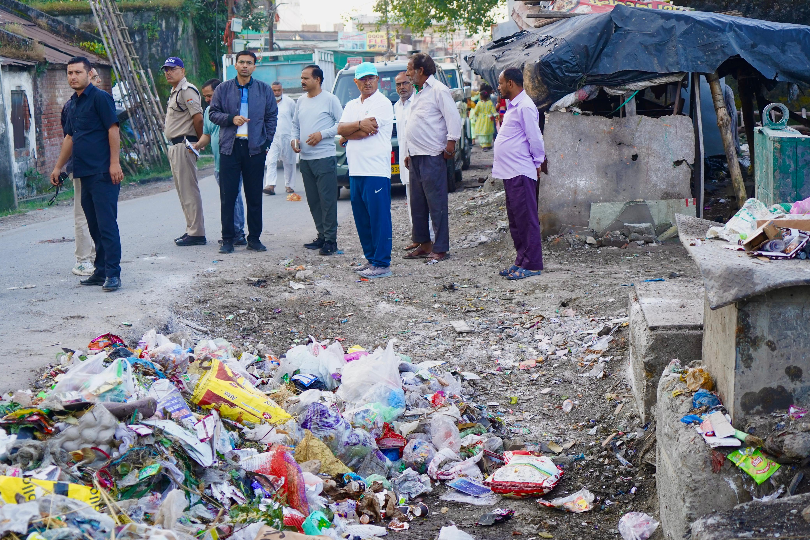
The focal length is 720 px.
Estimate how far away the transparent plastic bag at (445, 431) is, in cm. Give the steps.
Endpoints: (439, 414), (439, 450)
Physical size: about 18.9 cm
Size in the image = 450 - 414 = 36 px
Depth = focal length * physical size / size in the image = 720 * 18.9 / 36 = 378.0 cm
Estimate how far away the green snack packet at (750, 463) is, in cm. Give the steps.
Endpoints: (734, 450), (767, 478)
Physical size: about 14.2 cm
Size in the image = sqrt((767 - 734)^2 + (478 - 450)^2) = 43 px
Depth = focal length * physical size / size in the image = 720 * 14.2 / 43 = 237.8 cm
